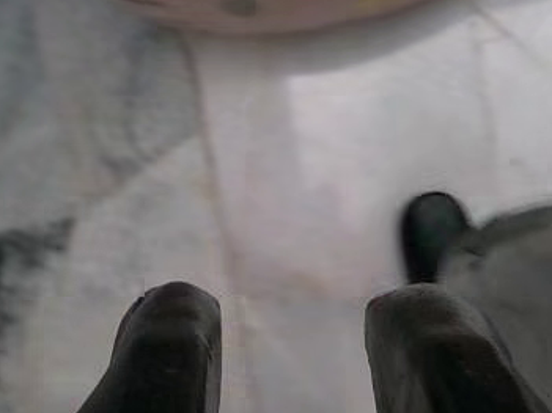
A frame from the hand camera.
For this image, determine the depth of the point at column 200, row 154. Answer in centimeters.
61.7 cm
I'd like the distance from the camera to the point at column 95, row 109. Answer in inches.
24.5 in
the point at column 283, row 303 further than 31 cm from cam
Yes
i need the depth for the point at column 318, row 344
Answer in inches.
24.1 in
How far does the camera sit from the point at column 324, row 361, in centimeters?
61.1 cm
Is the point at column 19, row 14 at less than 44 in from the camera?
Yes
